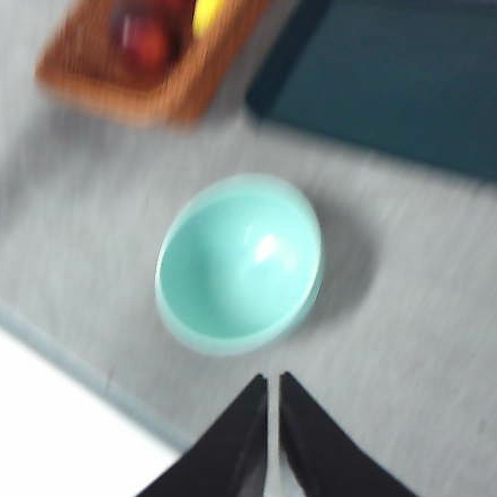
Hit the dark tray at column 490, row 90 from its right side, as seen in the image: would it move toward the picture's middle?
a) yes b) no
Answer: a) yes
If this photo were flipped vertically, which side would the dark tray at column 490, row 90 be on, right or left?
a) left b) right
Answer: b) right
